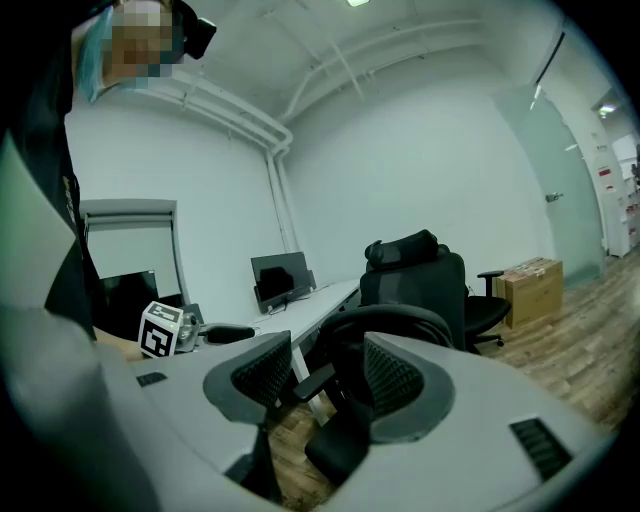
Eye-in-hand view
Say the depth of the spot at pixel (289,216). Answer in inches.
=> Looks like 78.1 inches.
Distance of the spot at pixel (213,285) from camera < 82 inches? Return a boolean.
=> True
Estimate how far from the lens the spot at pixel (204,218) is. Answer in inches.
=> That's 41.6 inches.
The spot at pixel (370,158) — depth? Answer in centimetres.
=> Approximately 160.0 centimetres.
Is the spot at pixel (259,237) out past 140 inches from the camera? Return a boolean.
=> False
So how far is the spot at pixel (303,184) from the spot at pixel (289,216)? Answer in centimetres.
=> Best guess: 50.0 centimetres.
